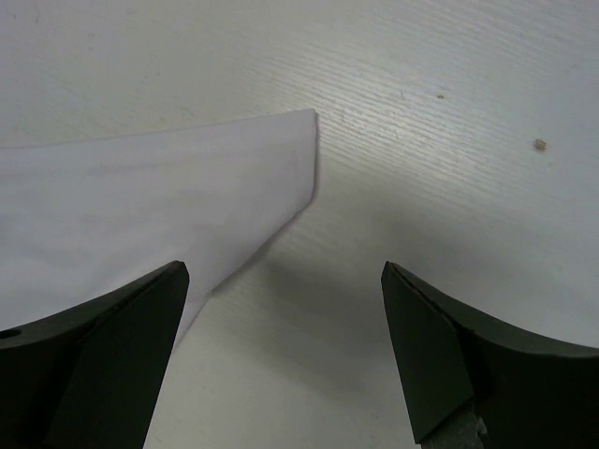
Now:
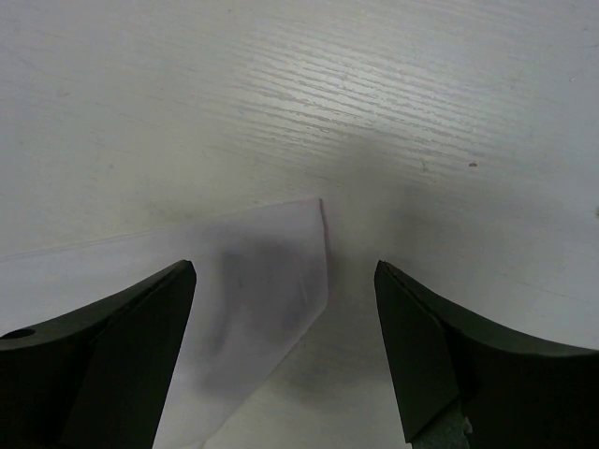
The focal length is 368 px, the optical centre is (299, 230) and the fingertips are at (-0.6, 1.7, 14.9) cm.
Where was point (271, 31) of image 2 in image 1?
out of view
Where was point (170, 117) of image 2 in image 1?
[212, 38]
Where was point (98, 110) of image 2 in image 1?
[156, 28]
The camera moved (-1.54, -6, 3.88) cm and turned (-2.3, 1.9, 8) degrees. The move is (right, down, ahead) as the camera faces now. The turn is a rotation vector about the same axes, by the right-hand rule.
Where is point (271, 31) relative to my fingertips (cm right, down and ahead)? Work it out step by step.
Match in image 1: out of view, so can't triangulate
Estimated depth ~ 15.1 cm
Right of the camera = (x - centre x) * depth / focal length = (271 - 299) * 15.1 / 368 = -1.1 cm
Down from the camera = (y - centre y) * depth / focal length = (31 - 230) * 15.1 / 368 = -8.2 cm
Offset = (right, down, depth) - fingertips = (-1.1, -8.2, 15.1) - (-0.6, 1.7, 14.9) = (-0.5, -9.9, 0.2) cm
Is that point where the fingertips would close? no
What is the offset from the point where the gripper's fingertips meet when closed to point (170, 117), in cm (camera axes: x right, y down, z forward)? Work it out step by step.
Match in image 1: (212, 38)
Lens distortion: small
With the camera's turn undone = (212, 38) rotated by (2.3, -1.9, -8) degrees = (169, 32)
Shift in y = 32 - 117 = -85 px
Pixels from centre = 32 - 230 = -198 px
Depth = (focal length * move down - pixels from centre * move ahead) / shift = (368 * (-6) - (-198) * 3.88) / (-85) = (-2208 - (-768.24)) / (-85) = -1439.76 / (-85) = 16.9 cm
Right of the camera = (x - centre x) * depth / focal length = (170 - 299) * 16.9 / 368 = -5.9 cm
Down from the camera = (y - centre y) * depth / focal length = (117 - 230) * 16.9 / 368 = -5.2 cm
Offset = (right, down, depth) - fingertips = (-5.9, -5.2, 16.9) - (-0.6, 1.7, 14.9) = (-5.3, -6.9, 2.0) cm
Is that point where the fingertips would close? no
